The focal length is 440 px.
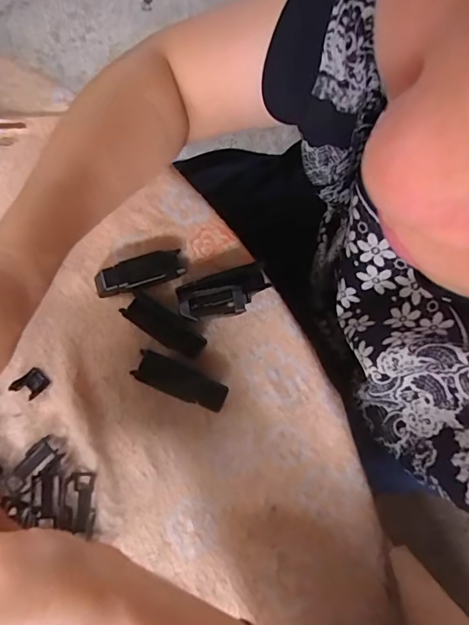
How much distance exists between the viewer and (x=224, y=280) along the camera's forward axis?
32.4 centimetres

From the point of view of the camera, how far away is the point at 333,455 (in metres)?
0.31

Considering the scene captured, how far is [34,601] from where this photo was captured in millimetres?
193

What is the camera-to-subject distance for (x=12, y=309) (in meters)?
0.23

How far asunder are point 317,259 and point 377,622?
310mm

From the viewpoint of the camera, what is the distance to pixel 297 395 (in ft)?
1.03

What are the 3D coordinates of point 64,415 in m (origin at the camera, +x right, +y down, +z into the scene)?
(-0.121, 0.073, 0.314)

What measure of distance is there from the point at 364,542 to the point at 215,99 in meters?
0.32

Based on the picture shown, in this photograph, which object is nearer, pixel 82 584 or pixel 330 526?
pixel 82 584

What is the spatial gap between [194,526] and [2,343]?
0.17 meters

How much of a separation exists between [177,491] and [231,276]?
0.15 metres

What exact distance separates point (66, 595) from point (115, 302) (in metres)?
0.19

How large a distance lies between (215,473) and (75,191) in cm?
20.6

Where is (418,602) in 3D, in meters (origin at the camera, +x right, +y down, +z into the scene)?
(0.371, 0.585, 0.925)

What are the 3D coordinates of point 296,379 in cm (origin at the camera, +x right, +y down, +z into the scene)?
(4.4, 4.8, 31.9)

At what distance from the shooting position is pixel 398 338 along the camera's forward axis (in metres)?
0.28

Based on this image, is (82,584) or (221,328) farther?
(221,328)

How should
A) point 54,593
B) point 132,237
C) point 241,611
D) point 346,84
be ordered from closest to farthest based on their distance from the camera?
1. point 54,593
2. point 346,84
3. point 241,611
4. point 132,237

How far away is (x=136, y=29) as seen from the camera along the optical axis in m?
1.29

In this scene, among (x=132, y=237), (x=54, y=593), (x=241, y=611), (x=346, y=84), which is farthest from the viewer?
(x=132, y=237)

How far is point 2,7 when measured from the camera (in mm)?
1203

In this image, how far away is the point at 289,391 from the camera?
31.7 cm
